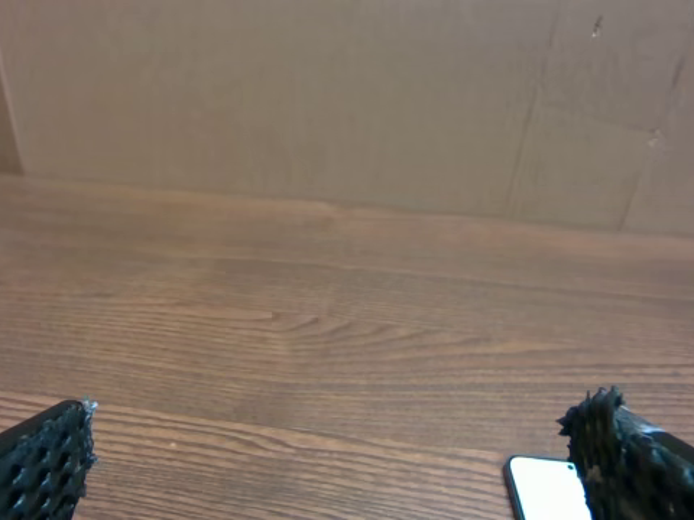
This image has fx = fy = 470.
Looking at this frame, how far are the fingertips from the phone?
about 0.246 m
